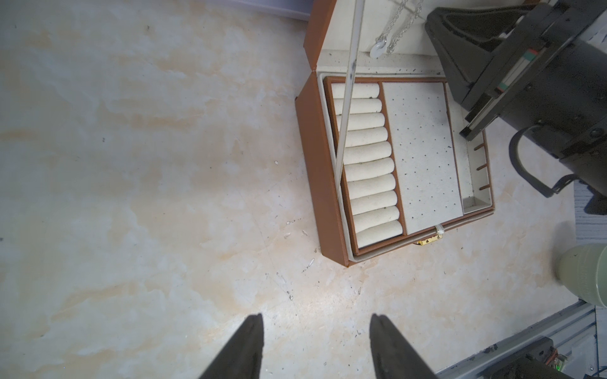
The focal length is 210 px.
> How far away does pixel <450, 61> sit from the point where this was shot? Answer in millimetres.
I'd estimate 171 mm.
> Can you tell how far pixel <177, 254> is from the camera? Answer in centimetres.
It's about 19.6 cm away.
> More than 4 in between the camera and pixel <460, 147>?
Yep
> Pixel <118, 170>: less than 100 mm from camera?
Nope
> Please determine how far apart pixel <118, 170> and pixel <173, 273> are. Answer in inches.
Around 3.8 in, point to point.
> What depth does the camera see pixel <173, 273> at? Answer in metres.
It's about 0.195 m away.
